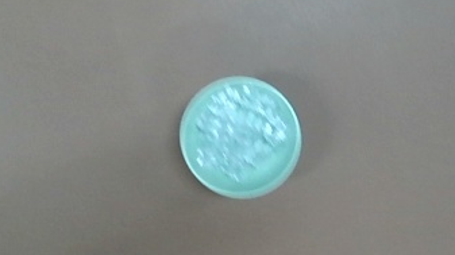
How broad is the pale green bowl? Maybe 13.5 cm.
